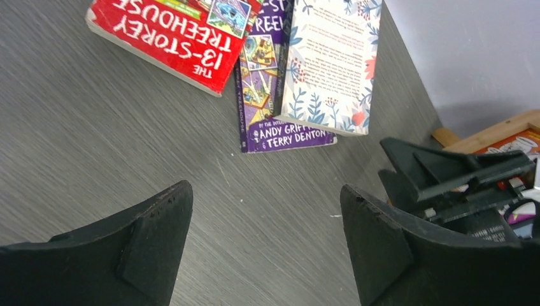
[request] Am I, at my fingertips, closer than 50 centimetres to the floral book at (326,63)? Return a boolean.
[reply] true
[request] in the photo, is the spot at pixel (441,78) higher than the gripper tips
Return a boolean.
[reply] true
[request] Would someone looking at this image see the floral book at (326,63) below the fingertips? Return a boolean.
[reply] false
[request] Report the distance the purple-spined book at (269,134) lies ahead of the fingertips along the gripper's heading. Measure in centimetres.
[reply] ~14.3 centimetres
